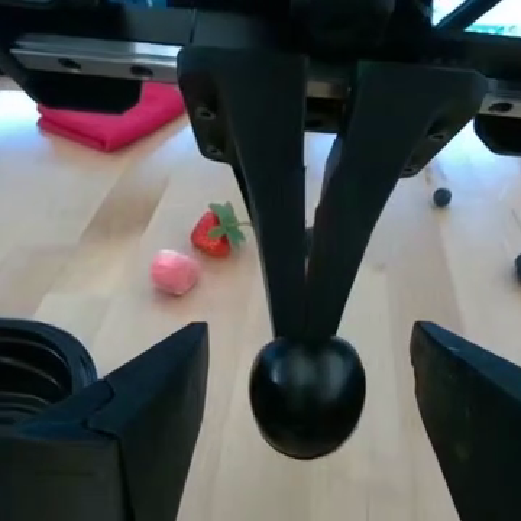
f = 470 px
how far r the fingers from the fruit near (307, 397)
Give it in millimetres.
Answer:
14 mm
